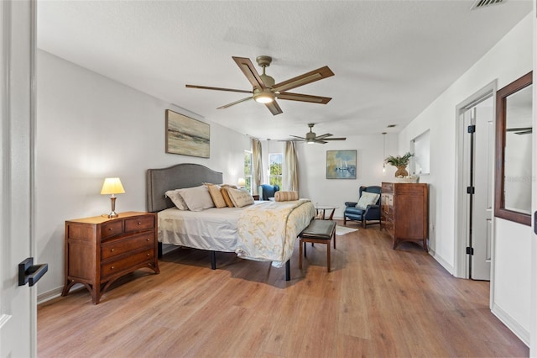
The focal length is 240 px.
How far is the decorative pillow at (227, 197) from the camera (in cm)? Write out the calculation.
Endpoints: (223, 185), (230, 207)
Physical size ≈ 37.6 cm
Size in the image = √((230 − 223)² + (207 − 185)²) = 23 px
Depth = focal length × physical size / size in the image = 240 × 37.6 / 23 = 392.3 cm
